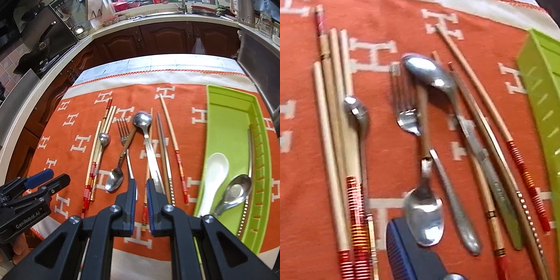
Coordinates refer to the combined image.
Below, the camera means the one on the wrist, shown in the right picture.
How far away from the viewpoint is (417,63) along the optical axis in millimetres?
271

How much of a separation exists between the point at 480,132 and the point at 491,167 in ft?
0.122

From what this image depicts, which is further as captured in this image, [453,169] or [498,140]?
[498,140]

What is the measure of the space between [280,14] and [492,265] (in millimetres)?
292

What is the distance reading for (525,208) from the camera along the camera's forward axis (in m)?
0.248

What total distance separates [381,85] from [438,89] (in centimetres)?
5.5

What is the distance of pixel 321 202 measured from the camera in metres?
0.186

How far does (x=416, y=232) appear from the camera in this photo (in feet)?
0.638

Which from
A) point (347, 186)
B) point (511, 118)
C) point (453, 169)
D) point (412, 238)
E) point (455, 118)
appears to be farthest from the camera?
point (511, 118)

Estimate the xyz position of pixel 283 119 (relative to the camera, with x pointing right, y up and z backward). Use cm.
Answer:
(-9.8, 1.5, -20.3)

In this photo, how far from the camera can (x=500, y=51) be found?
358 mm

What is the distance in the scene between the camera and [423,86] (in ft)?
0.863

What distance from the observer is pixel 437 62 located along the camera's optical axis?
0.295 metres

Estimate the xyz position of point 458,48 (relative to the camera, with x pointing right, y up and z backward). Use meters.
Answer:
(0.046, 0.099, -0.324)

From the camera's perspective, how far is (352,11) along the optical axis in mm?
291

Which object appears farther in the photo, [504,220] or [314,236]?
[504,220]

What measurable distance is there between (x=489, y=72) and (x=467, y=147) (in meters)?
0.112
